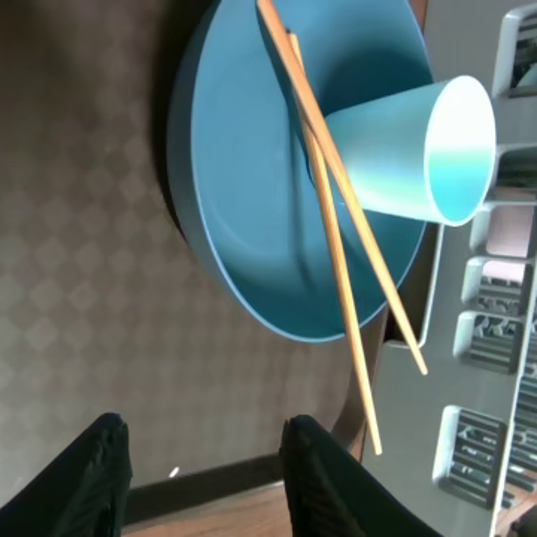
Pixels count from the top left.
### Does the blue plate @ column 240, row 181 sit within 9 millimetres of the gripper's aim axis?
Nope

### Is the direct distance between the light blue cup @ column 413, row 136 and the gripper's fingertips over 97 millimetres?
Yep

